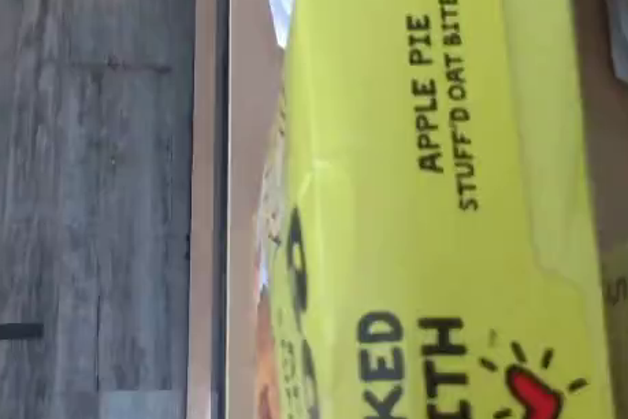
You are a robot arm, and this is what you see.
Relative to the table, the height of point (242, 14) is 0 millimeters.
